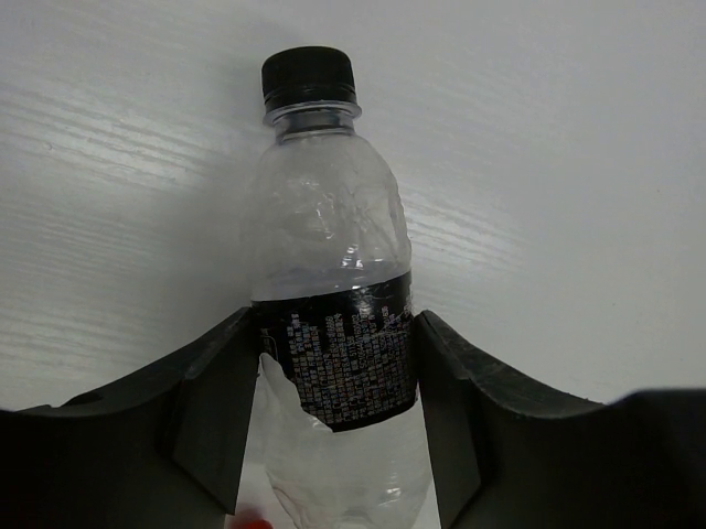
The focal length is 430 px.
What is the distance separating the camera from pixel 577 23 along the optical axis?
19.7cm

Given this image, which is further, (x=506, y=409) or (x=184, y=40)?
(x=184, y=40)

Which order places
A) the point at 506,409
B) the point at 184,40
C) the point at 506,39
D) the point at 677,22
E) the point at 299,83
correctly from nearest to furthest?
the point at 506,409
the point at 299,83
the point at 184,40
the point at 506,39
the point at 677,22

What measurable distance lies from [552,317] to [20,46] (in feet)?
0.792

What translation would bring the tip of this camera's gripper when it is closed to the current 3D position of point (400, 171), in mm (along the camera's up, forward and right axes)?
(58, 32, 25)

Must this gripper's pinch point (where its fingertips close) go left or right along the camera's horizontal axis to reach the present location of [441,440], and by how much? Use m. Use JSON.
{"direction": "right", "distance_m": 0.027}

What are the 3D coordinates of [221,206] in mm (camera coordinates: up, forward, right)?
(24, 162, -51)

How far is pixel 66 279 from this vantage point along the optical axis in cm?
15.0

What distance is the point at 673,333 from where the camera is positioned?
0.808 feet

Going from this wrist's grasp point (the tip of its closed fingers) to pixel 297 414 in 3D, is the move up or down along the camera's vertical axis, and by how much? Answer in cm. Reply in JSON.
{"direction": "down", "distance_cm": 2.7}

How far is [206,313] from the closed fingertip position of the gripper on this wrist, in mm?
54

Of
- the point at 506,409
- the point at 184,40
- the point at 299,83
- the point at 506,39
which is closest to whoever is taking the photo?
the point at 506,409

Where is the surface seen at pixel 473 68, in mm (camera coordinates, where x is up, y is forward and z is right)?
(87, 185, 51)

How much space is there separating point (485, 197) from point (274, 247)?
0.111m

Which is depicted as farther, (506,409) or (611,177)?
(611,177)

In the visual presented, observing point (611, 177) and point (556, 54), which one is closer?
point (556, 54)

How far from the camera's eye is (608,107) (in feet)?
0.686

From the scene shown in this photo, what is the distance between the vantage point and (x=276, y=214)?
12.7 centimetres

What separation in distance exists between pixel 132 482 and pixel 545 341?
20.1cm

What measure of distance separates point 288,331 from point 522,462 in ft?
0.274

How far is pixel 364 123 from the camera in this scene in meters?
0.174

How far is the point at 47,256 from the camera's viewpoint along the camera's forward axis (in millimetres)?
147

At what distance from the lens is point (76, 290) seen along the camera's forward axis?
0.152 metres

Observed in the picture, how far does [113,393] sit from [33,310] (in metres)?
0.094

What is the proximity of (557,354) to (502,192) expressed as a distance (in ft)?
0.299

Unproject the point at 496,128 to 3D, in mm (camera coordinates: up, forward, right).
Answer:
(64, 192, 63)

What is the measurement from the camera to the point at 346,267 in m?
0.125
